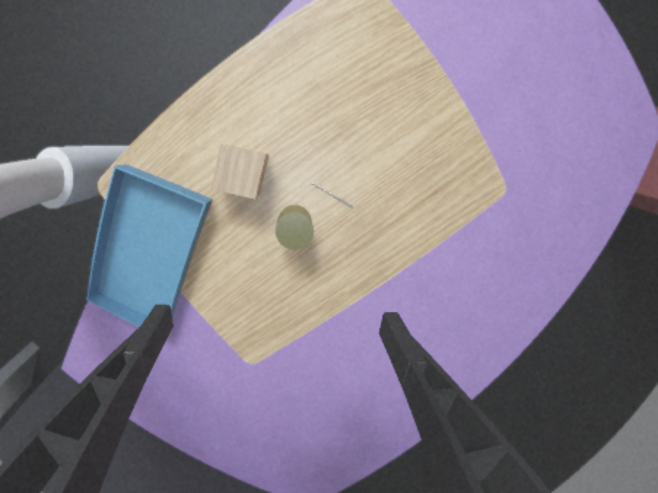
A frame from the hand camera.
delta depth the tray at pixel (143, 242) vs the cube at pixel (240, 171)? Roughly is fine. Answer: Approx. 5 centimeters
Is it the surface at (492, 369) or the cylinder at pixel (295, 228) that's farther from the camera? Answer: The surface at (492, 369)
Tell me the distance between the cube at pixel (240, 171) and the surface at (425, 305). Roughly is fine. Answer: Approx. 31 centimeters
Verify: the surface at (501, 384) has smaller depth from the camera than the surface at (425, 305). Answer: Nope
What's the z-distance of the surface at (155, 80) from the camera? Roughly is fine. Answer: Approx. 97 centimeters
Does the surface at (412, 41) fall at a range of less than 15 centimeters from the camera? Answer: Nope
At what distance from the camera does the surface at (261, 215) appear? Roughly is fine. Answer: Approx. 38 centimeters
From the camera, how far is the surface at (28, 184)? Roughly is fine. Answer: Approx. 24 centimeters
